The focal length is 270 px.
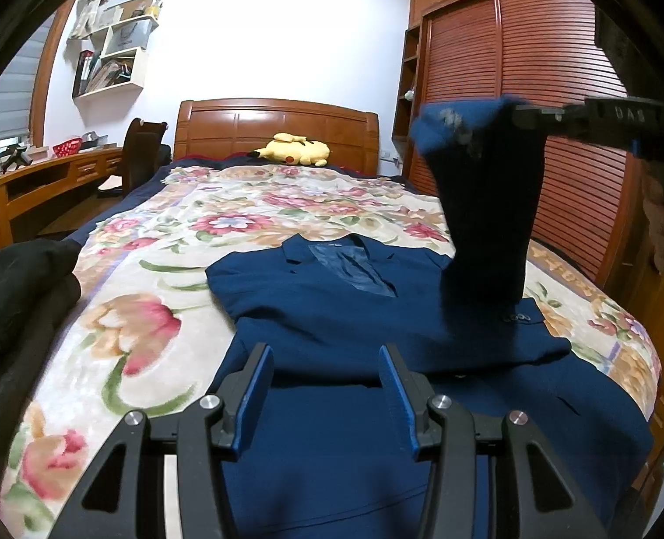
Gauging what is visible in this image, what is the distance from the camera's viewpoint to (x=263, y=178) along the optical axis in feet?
4.357

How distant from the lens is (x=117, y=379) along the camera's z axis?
182 millimetres

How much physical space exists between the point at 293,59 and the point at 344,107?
553mm

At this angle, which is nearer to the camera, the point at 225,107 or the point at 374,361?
the point at 374,361

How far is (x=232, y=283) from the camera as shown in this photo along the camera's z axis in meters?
0.311

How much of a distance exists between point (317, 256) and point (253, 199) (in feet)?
1.734

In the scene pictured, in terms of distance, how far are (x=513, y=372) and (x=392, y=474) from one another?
19.0cm

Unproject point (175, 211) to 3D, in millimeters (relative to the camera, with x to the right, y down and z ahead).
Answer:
(-463, -177, 692)

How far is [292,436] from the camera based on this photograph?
16.6 cm

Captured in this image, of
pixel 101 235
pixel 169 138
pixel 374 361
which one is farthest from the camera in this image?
pixel 169 138

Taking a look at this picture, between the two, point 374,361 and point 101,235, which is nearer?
point 374,361

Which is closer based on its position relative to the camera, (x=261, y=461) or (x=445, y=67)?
(x=261, y=461)

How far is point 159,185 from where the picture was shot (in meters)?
1.040

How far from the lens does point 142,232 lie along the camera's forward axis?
528 millimetres

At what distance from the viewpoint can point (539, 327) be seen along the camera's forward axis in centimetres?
31.6

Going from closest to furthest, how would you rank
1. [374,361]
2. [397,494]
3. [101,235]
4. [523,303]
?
[397,494], [374,361], [523,303], [101,235]

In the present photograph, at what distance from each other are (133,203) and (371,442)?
100.0 cm

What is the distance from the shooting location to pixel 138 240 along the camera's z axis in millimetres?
477

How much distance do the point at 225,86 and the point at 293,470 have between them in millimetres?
2075

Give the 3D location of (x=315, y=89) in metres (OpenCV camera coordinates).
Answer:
(-0.116, -1.322, 1.655)

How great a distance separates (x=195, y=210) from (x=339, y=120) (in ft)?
4.765

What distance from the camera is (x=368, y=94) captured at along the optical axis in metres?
1.762

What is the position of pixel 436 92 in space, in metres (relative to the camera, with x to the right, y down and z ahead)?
(0.650, -1.114, 1.321)
